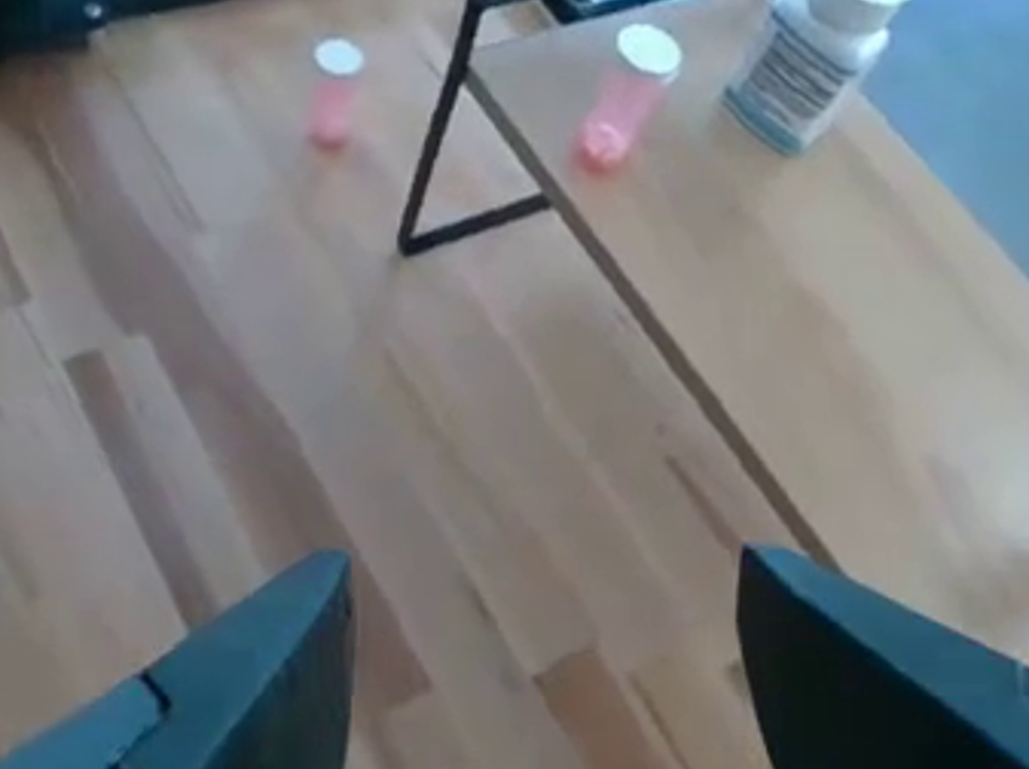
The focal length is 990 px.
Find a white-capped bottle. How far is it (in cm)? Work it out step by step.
Location: (810, 62)
Endpoints: (772, 10), (863, 77)
Size in pixels = √((863 - 772)² + (77 - 10)²) = 113 px
Real size ≈ 5.0 cm
Depth = focal length · real size / size in pixels = 990 · 5.0 / 113 = 43.8 cm
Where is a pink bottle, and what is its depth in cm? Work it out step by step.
Location: (636, 80)
Endpoints: (601, 170), (658, 28)
Size in pixels = √((658 - 601)² + (170 - 28)²) = 153 px
Real size ≈ 6.5 cm
Depth = focal length · real size / size in pixels = 990 · 6.5 / 153 = 42.1 cm
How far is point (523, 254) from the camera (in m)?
0.602
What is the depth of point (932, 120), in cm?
215.9
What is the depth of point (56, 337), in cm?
50.2
